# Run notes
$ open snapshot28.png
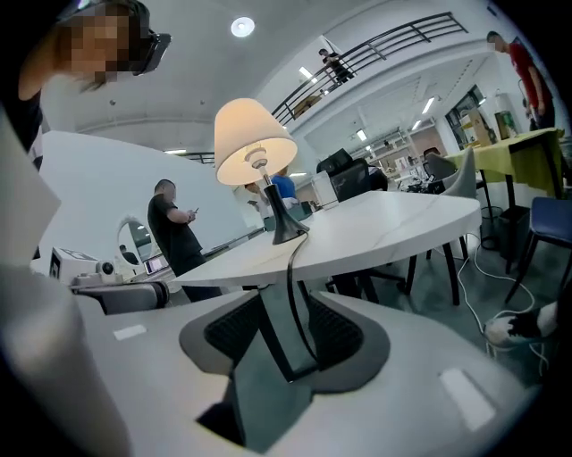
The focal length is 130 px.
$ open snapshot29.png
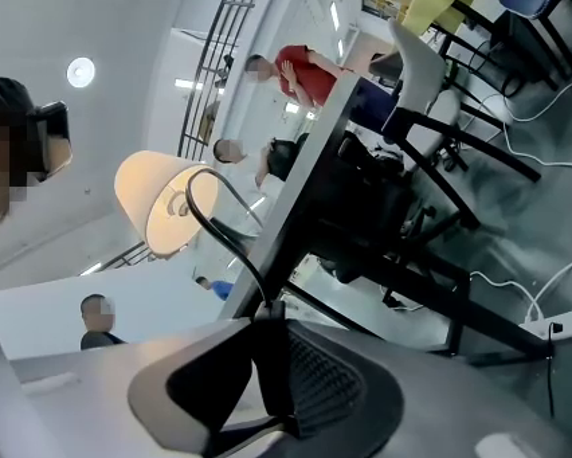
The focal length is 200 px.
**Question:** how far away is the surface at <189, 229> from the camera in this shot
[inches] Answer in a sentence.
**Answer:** The surface at <189, 229> lies at roughly 18.4 inches from the camera.

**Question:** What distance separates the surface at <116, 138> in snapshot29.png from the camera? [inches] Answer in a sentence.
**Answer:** The scene depth at the surface at <116, 138> in snapshot29.png is 140.5 inches.

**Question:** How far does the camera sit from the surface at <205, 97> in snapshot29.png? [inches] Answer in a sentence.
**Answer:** The distance from the camera to the surface at <205, 97> in snapshot29.png is 127.2 inches.

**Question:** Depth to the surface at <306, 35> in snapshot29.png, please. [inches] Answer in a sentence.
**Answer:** The depth of the surface at <306, 35> in snapshot29.png is 115.5 inches.

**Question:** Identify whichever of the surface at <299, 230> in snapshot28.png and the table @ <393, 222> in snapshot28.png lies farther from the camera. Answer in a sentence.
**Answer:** Between the surface at <299, 230> in snapshot28.png and the table @ <393, 222> in snapshot28.png, the object deeper in the scene is the surface at <299, 230> in snapshot28.png.

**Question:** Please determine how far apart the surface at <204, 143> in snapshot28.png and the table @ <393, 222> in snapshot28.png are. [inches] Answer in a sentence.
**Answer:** The surface at <204, 143> in snapshot28.png and the table @ <393, 222> in snapshot28.png sit about 278.4 inches from each other.

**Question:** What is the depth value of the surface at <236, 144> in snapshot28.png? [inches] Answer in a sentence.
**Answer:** The photo places the surface at <236, 144> in snapshot28.png at a depth of 8.6 inches.

